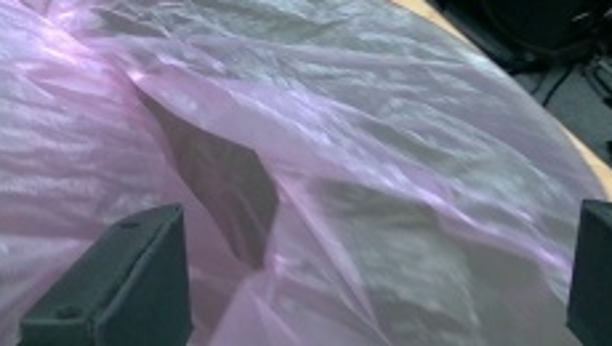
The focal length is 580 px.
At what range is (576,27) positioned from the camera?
1676 mm

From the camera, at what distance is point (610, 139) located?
5.206ft

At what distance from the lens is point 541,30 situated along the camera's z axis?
1603 millimetres

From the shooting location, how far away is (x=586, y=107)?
5.492ft

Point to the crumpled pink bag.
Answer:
(304, 145)

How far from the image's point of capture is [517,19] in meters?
1.615

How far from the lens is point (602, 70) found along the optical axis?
1813mm
